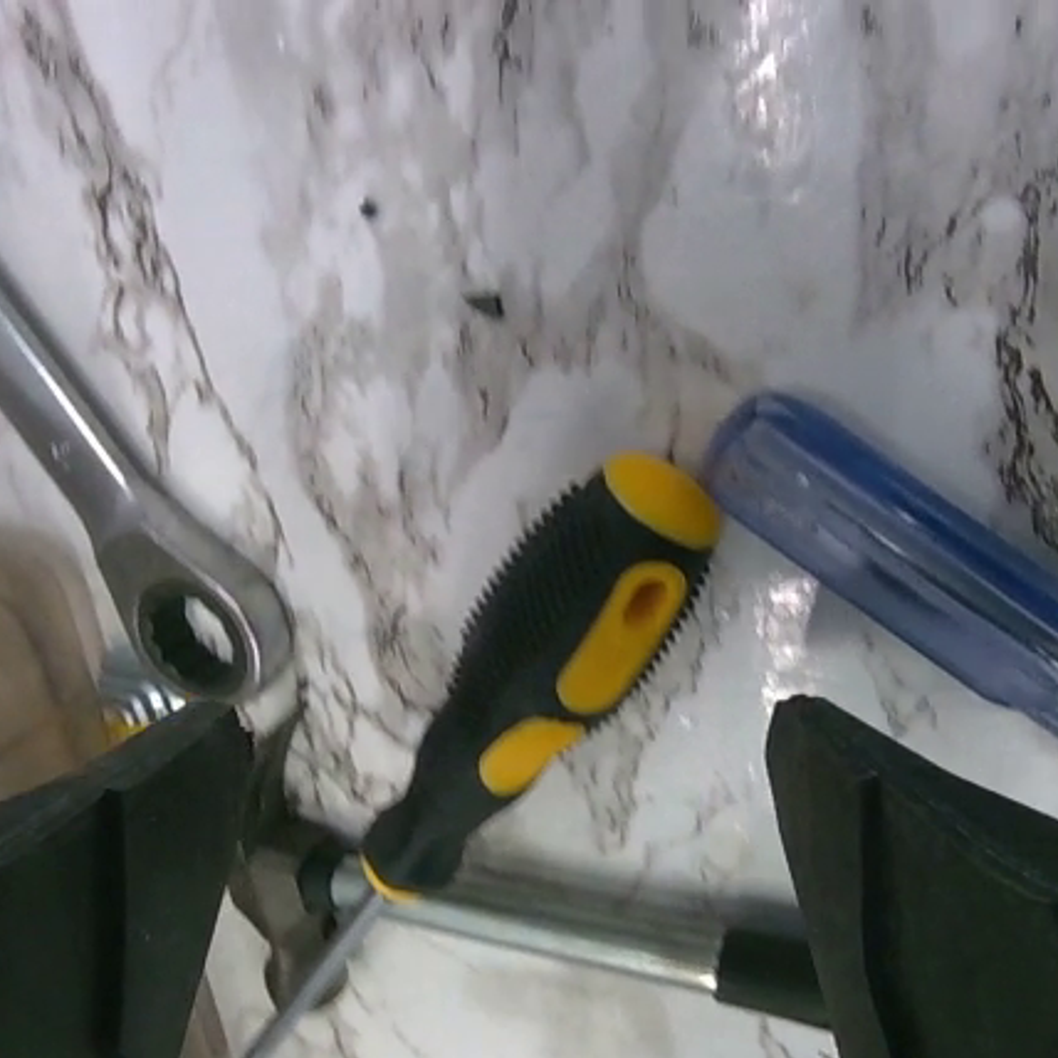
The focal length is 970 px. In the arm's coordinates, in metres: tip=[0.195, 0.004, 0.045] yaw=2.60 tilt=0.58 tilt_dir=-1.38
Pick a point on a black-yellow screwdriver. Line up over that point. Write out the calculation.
Black-yellow screwdriver: pixel (554, 656)
Spot straight below the gripper: (528, 702)
Offset right in the image ≈ 0.005 m
Offset up in the image ≈ 0.010 m
Image right, in the arm's axes = (cos(yaw), sin(yaw)) = (cos(2.60), sin(2.60)) = (-0.857, 0.516)
Image up, in the arm's axes = (-sin(yaw), cos(yaw)) = (-0.516, -0.857)
Move = offset right * image right + offset up * image up = 0.005 * (-0.857, 0.516) + 0.010 * (-0.516, -0.857) = (-0.009, -0.006) m
Target = tip + move = (0.195, 0.004) + (-0.009, -0.006) = (0.186, -0.002) m
Distance to move = sqrt((-0.009)^2 + (-0.006)^2) = 0.011 m
Lined up already (within 0.02 m)? 0.011 < 0.02, so yes
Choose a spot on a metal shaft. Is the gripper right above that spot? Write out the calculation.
Metal shaft: pixel (567, 918)
Spot straight below the gripper: (528, 702)
Offset right in the image ≈ -0.001 m
Offset up in the image ≈ -0.062 m
Image right, in the arm's axes = (cos(yaw), sin(yaw)) = (cos(2.60), sin(2.60)) = (-0.857, 0.516)
Image up, in the arm's axes = (-sin(yaw), cos(yaw)) = (-0.516, -0.857)
Move = offset right * image right + offset up * image up = -0.001 * (-0.857, 0.516) + (-0.062) * (-0.516, -0.857) = (0.033, 0.053) m
Target = tip + move = (0.195, 0.004) + (0.033, 0.053) = (0.228, 0.057) m
Distance to move = sqrt(0.033^2 + 0.053^2) = 0.062 m
Lined up (within 0.02 m)? 0.062 >= 0.02, so no
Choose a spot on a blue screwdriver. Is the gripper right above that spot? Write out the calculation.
Blue screwdriver: pixel (960, 594)
Spot straight below the gripper: (528, 702)
Offset right in the image ≈ 0.061 m
Offset up in the image ≈ 0.024 m
Image right, in the arm's axes = (cos(yaw), sin(yaw)) = (cos(2.60), sin(2.60)) = (-0.857, 0.516)
Image up, in the arm's axes = (-sin(yaw), cos(yaw)) = (-0.516, -0.857)
Move = offset right * image right + offset up * image up = 0.061 * (-0.857, 0.516) + 0.024 * (-0.516, -0.857) = (-0.065, 0.011) m
Target = tip + move = (0.195, 0.004) + (-0.065, 0.011) = (0.130, 0.015) m
Distance to move = sqrt((-0.065)^2 + 0.011^2) = 0.066 m
Lined up (within 0.02 m)? 0.066 >= 0.02, so no
